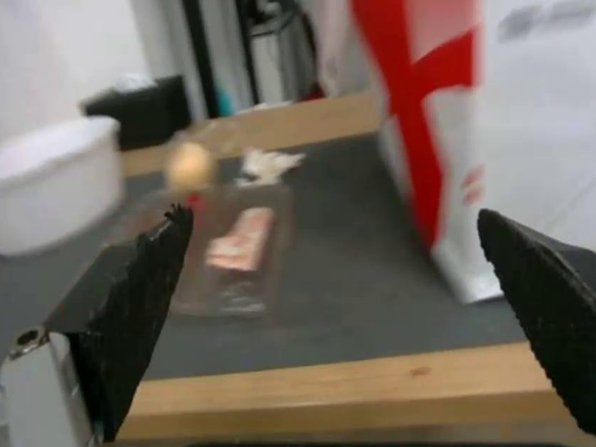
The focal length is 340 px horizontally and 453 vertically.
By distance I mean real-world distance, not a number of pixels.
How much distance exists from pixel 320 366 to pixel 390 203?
0.682 ft

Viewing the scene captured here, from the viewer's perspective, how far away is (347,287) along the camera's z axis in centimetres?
34.4

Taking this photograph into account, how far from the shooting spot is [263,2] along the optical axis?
2198 mm

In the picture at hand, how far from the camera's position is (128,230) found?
506 mm

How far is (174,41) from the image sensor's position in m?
1.00

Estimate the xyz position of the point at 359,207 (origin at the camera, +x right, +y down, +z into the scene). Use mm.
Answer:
(80, -15, 438)

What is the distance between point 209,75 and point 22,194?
610 mm

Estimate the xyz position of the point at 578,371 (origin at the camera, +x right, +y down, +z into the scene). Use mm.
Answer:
(64, 26, 76)

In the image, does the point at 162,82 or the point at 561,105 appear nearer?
the point at 561,105

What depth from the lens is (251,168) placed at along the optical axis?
21.27 inches

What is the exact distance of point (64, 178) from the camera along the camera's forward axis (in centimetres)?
49.9

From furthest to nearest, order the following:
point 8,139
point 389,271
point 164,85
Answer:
point 8,139, point 164,85, point 389,271

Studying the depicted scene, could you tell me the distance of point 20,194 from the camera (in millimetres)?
473

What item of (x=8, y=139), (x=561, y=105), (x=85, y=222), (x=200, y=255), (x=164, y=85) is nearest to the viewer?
(x=561, y=105)

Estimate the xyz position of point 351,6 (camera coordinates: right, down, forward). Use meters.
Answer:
(0.046, -0.141, 0.294)

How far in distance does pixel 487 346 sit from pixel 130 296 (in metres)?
0.27

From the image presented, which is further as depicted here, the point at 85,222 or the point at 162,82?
the point at 162,82

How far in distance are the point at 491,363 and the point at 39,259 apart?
0.58 metres

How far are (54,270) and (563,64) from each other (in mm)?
586

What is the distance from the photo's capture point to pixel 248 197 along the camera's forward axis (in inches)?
20.03

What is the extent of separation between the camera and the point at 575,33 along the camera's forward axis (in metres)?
0.22

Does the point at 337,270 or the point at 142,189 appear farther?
the point at 142,189

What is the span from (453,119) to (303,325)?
0.18m
